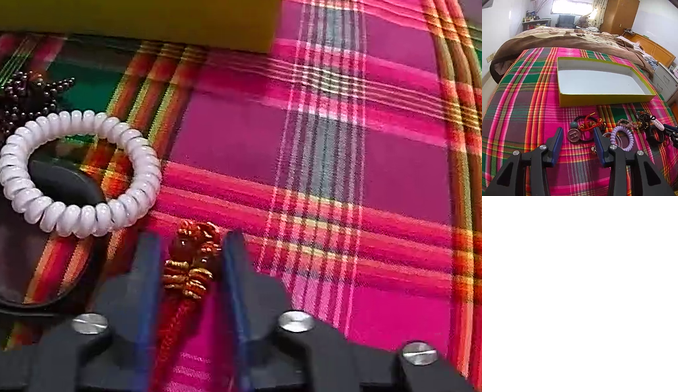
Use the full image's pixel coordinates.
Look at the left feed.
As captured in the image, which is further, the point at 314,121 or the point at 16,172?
the point at 314,121

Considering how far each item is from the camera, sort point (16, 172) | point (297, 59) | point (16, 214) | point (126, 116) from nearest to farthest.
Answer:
point (16, 172) < point (16, 214) < point (126, 116) < point (297, 59)

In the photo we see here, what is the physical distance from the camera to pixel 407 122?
6.46 inches

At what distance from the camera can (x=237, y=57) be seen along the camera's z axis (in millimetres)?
171

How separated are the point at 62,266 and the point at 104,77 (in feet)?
0.273

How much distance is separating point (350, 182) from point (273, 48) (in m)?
0.072

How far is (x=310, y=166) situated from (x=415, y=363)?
0.091 metres

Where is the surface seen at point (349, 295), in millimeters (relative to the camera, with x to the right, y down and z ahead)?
(36, 33, 129)

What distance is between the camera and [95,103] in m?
0.154

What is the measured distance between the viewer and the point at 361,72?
0.174 m

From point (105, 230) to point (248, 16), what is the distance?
10.2 centimetres

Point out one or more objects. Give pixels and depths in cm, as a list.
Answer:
- red knotted charm [191, 263]: 12.4 cm

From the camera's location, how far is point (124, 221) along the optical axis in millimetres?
116

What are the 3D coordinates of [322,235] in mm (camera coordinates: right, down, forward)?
(28, 14, 138)

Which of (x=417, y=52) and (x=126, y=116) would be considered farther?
(x=417, y=52)

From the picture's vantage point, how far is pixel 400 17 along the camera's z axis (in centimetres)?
19.7

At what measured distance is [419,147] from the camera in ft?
0.519

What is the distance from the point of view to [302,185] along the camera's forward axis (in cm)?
14.6
